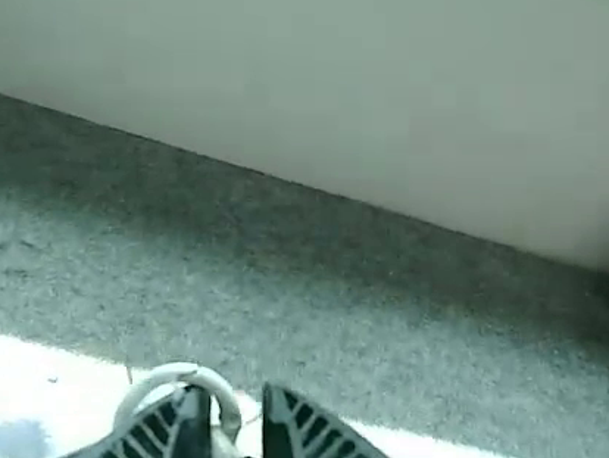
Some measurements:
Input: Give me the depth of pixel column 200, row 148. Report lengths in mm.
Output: About 480 mm
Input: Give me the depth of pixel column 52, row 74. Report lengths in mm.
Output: About 442 mm
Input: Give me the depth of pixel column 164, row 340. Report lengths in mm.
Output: About 364 mm
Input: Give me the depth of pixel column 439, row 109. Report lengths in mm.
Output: About 459 mm
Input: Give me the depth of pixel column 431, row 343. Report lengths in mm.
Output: About 438 mm
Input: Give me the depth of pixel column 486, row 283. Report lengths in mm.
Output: About 496 mm
